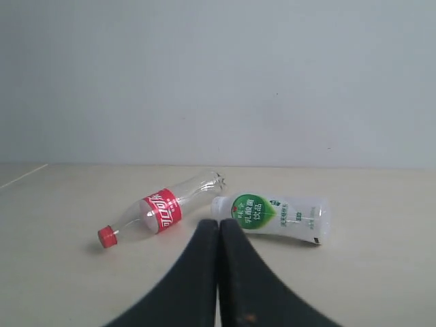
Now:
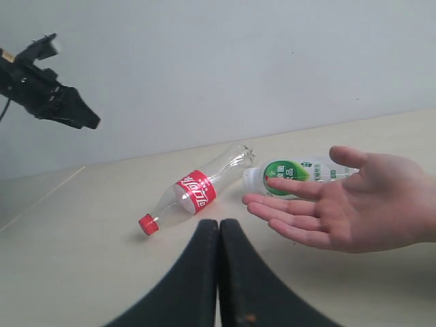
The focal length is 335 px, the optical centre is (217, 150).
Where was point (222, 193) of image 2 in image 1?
[187, 216]
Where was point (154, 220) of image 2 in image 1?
[114, 233]
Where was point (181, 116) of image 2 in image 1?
[160, 132]
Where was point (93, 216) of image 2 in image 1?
[49, 218]
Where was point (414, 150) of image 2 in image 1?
[375, 205]
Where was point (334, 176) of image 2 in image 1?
[299, 218]
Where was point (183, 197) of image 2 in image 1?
[148, 214]
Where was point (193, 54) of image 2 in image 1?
[183, 76]
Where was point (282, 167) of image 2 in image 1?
[251, 201]
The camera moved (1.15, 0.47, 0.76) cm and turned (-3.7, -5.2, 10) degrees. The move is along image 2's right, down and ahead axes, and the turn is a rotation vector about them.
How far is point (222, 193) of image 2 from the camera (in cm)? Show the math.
In image 1: (187, 216)
Lens distortion: small
With the camera's turn undone = (187, 216) rotated by (3.7, 5.2, -10) degrees = (227, 195)
Parallax in x = 227 - 222 = 5 px, too small to triangulate
Depth by eye: about 61.7 cm
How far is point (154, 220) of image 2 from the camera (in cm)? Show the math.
In image 1: (114, 233)
Lens distortion: small
With the camera's turn undone = (114, 233) rotated by (3.7, 5.2, -10) degrees = (161, 222)
Parallax in x = 161 - 154 = 7 px, too small to triangulate
Depth by eye: about 55.9 cm
